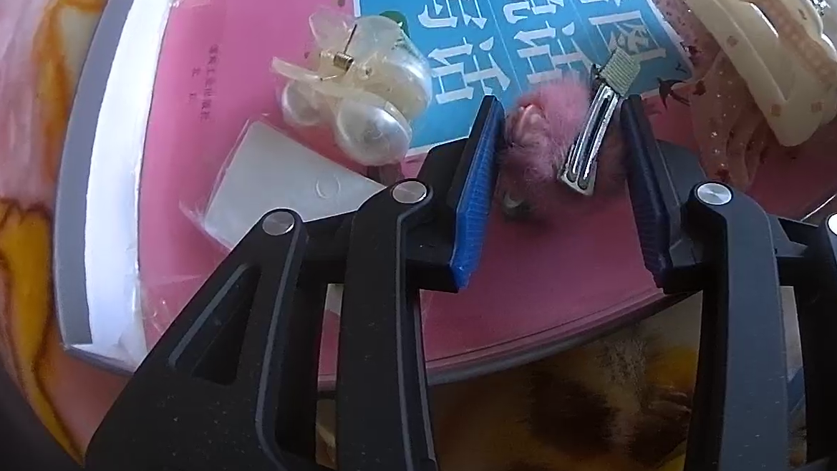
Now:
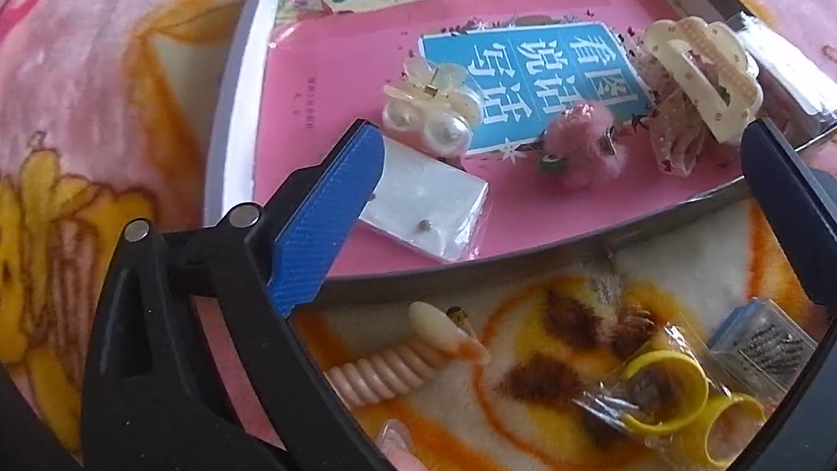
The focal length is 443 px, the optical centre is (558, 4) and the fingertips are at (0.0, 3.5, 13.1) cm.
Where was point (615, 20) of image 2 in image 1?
out of view
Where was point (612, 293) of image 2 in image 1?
[633, 367]
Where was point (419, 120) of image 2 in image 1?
[328, 111]
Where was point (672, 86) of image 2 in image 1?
[714, 46]
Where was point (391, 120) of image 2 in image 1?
[292, 111]
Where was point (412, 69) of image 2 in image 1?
[323, 28]
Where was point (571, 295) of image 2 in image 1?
[570, 377]
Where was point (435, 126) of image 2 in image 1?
[351, 119]
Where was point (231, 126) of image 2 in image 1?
[97, 127]
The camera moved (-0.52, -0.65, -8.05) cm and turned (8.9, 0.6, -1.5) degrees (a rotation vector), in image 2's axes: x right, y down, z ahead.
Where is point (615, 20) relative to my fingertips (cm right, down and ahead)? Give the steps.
Match in image 1: out of view, so can't triangulate
Estimated depth ≈ 30.5 cm
Right of the camera = (x − centre x) × depth / focal length = (615 − 558) × 30.5 / 443 = 3.9 cm
Down from the camera = (y − centre y) × depth / focal length = (20 − 4) × 30.5 / 443 = 1.1 cm
From the fingertips = (right, down, depth) − fingertips = (3.9, 1.1, 30.5) − (0.0, 3.5, 13.1) = (3.9, -2.4, 17.4) cm
Between the fingers? no
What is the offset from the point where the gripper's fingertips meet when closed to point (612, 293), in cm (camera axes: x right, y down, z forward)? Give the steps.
Match in image 1: (633, 367)
Lens distortion: too large to triangulate
Estimated depth ≈ 15.3 cm
Right of the camera ≈ 2.2 cm
Down from the camera ≈ 12.0 cm
From the fingertips = (right, down, depth) − fingertips = (2.2, 12.0, 15.3) − (0.0, 3.5, 13.1) = (2.2, 8.5, 2.2) cm
Between the fingers? no
